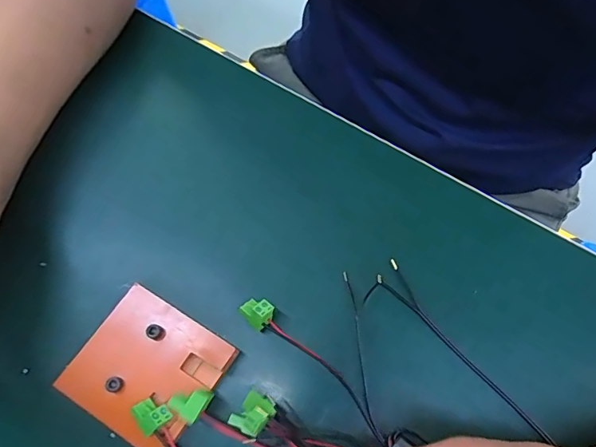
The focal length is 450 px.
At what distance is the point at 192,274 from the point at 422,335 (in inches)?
5.93

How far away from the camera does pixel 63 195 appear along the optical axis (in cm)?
33.1

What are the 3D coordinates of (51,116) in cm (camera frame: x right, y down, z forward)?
(-16.6, -7.1, 34.2)

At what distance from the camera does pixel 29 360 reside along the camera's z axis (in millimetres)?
289

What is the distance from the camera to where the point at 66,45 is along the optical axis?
336 millimetres

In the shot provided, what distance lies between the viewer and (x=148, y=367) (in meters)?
0.267

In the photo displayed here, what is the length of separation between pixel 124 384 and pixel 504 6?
0.301 metres

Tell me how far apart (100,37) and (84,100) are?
0.045 metres

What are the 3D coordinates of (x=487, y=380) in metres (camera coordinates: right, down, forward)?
(0.110, 0.090, 0.244)

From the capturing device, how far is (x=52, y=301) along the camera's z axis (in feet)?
0.997

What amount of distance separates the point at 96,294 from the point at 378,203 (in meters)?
0.195

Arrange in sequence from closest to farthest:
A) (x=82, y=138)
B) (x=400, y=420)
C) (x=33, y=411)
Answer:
(x=400, y=420), (x=33, y=411), (x=82, y=138)

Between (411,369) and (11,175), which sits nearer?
(411,369)

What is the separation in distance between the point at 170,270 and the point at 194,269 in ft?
0.049

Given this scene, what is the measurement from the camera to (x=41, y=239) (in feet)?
1.033

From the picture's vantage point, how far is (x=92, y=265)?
30.9 centimetres

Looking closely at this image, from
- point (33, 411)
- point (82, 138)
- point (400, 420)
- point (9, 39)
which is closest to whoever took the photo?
point (400, 420)

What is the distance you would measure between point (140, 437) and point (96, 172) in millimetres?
184

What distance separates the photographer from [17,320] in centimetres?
29.7

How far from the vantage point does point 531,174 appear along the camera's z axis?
403 mm

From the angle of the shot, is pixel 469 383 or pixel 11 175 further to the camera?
pixel 11 175

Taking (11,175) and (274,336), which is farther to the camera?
(11,175)

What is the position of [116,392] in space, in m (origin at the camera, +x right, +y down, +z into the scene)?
(-0.100, 0.095, 0.261)
